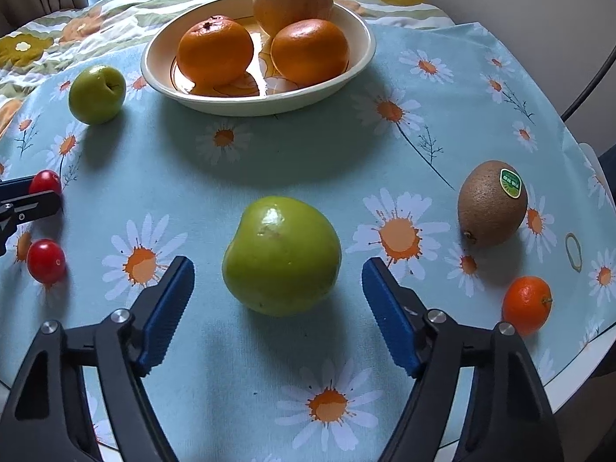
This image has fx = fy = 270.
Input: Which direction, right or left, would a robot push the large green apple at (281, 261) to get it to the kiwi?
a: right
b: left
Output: a
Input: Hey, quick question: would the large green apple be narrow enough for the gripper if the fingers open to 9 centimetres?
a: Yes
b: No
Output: a
